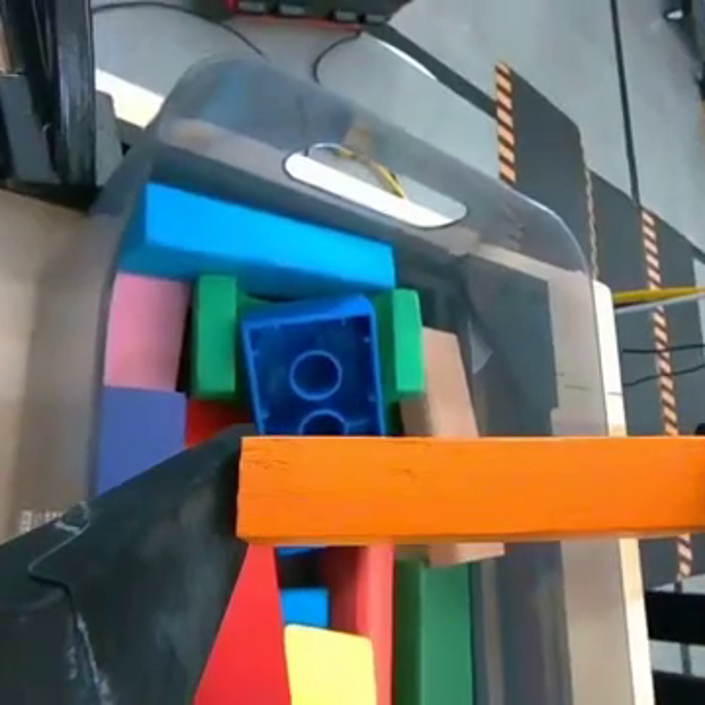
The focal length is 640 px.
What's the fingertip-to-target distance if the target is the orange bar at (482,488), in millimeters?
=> 20 millimeters.
